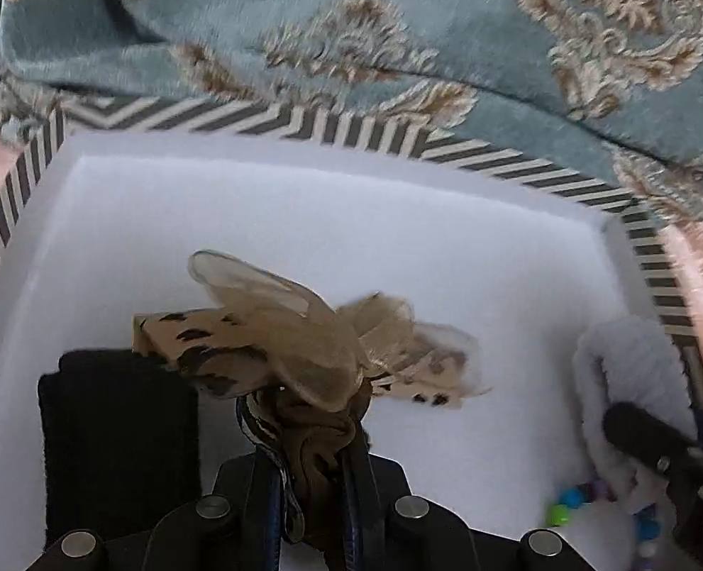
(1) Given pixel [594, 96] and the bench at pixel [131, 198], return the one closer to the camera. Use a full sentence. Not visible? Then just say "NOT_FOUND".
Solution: NOT_FOUND
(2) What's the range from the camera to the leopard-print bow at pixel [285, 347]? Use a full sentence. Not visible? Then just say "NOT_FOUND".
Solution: Seen from the camera, the leopard-print bow at pixel [285, 347] lies at a depth of 9.5 centimeters.
